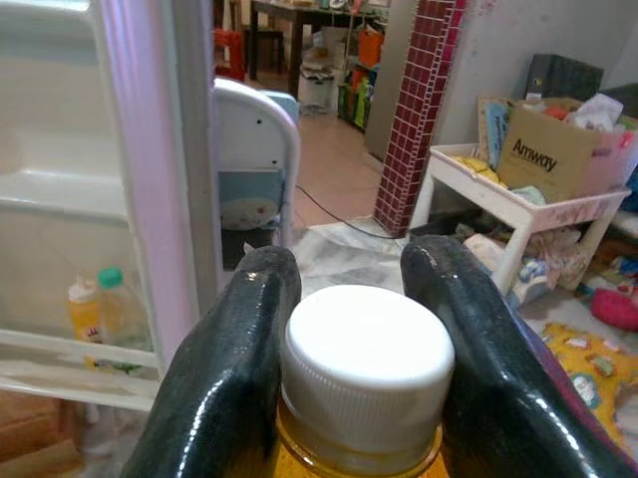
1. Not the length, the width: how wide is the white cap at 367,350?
Just about 2.7 cm.
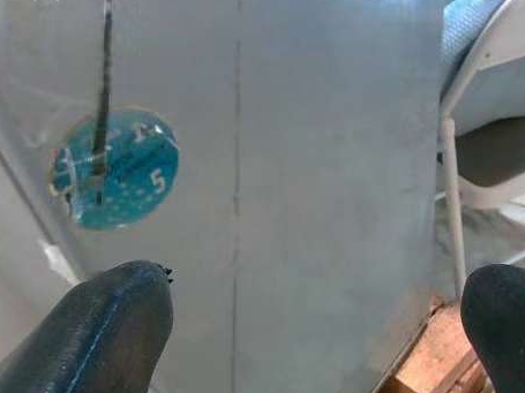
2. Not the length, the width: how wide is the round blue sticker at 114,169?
Just about 7.6 cm.
